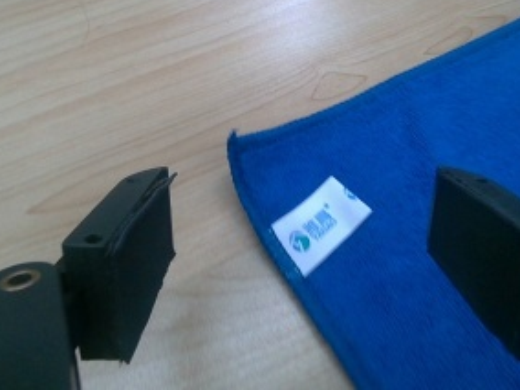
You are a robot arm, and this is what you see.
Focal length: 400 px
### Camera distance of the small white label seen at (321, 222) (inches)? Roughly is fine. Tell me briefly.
The small white label seen at (321, 222) is at a depth of 6 inches.

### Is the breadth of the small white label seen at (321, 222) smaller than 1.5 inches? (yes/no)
Yes

